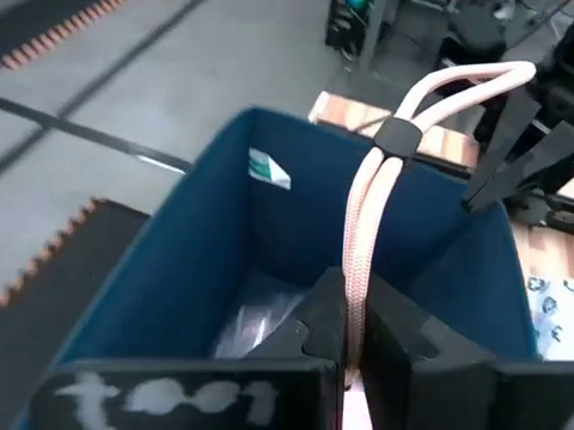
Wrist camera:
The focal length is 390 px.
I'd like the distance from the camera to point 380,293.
0.09 meters.
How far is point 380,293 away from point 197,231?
0.27 meters.
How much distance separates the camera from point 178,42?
2.62 meters.
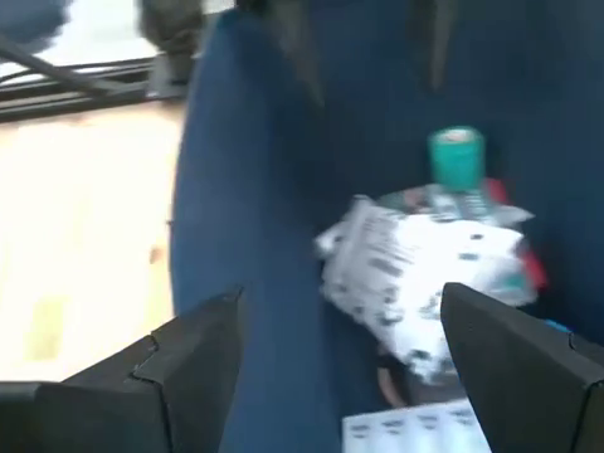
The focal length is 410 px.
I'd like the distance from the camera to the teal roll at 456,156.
0.43 meters.
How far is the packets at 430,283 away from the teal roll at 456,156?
0.18 meters.
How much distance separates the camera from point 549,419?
0.07 meters.
